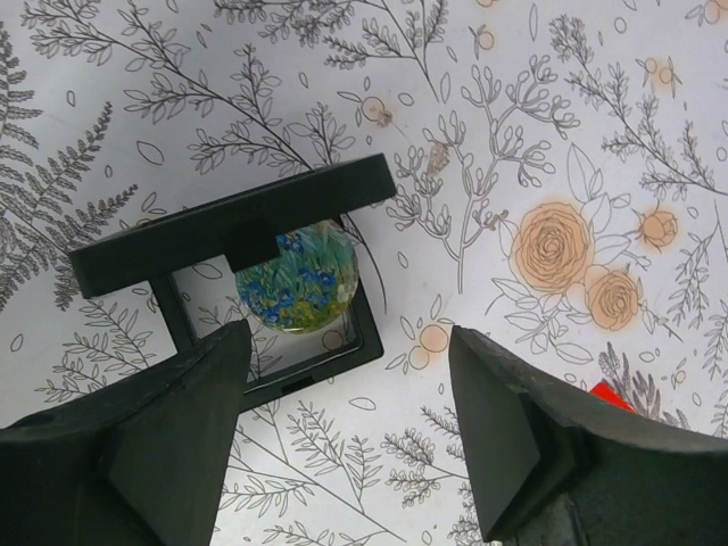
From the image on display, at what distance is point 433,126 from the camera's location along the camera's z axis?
7.60 inches

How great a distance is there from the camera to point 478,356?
0.377ft

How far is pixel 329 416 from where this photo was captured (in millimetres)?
193

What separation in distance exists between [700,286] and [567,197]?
86 mm

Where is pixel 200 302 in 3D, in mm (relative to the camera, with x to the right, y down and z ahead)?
(-59, 11, 175)

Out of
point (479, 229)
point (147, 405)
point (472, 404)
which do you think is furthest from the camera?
point (479, 229)

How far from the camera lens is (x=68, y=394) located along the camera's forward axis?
167 mm

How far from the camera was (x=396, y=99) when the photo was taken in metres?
0.188

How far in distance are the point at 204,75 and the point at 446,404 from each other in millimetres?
158

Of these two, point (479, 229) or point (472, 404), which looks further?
point (479, 229)

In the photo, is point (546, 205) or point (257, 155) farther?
point (546, 205)

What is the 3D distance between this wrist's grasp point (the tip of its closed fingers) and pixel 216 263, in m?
0.060

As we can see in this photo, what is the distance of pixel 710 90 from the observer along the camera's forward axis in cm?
22.6

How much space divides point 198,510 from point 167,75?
5.44 inches

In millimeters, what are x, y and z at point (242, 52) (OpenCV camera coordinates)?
(-43, -78, 172)

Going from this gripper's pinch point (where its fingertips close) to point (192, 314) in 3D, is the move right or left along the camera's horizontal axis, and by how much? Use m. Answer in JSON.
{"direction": "left", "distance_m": 0.057}

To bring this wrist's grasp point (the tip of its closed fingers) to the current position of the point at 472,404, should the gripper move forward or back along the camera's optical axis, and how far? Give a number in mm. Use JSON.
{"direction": "back", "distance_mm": 28}

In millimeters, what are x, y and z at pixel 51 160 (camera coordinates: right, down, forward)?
(-104, -37, 160)

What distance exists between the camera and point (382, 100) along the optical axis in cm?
18.7

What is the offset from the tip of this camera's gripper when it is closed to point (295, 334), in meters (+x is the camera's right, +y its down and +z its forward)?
(-0.021, 0.003, 0.036)

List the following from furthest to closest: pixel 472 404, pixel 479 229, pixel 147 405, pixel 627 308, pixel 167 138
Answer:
pixel 627 308 → pixel 479 229 → pixel 167 138 → pixel 472 404 → pixel 147 405

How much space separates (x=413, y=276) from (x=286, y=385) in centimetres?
6.5

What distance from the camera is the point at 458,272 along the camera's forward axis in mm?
201

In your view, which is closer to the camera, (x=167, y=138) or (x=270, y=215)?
(x=270, y=215)

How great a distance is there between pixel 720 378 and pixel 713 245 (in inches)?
2.63

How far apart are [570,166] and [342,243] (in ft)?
0.355

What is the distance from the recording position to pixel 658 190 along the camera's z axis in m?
0.223
